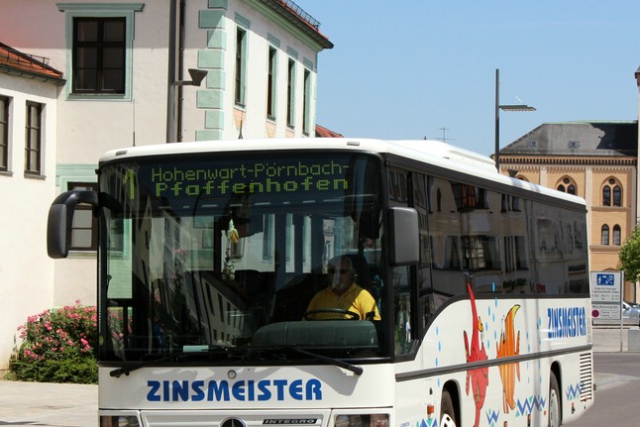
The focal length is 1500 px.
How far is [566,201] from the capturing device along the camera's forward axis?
18640 mm

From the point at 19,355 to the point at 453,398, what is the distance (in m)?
17.9

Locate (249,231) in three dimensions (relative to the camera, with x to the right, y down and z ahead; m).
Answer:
(-0.55, 0.14, 11.63)

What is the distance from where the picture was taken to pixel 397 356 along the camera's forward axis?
1157 centimetres

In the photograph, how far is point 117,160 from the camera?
12089 mm

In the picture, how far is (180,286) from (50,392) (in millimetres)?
15089

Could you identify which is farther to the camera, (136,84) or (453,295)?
(136,84)

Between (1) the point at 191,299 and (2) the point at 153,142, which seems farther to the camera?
(2) the point at 153,142

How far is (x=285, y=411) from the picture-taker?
1135 cm

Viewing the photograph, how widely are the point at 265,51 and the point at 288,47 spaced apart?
8.40 ft

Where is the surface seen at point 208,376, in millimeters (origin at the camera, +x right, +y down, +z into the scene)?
(-853, 1251, 11486)

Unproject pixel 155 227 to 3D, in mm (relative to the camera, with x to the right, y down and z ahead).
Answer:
(-1304, 110, 11851)

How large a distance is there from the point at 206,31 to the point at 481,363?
18913 millimetres

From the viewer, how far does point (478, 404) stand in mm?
14071

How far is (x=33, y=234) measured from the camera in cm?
3069

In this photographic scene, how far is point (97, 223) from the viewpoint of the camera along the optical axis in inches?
479

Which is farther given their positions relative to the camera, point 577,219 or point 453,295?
point 577,219

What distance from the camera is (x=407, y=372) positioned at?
11.8 metres

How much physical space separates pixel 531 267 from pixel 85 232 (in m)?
17.0

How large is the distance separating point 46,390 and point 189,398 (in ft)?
51.3

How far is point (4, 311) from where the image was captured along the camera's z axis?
2956 cm

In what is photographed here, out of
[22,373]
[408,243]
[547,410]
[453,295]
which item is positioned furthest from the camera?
[22,373]

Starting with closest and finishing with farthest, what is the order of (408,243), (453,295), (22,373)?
(408,243) → (453,295) → (22,373)
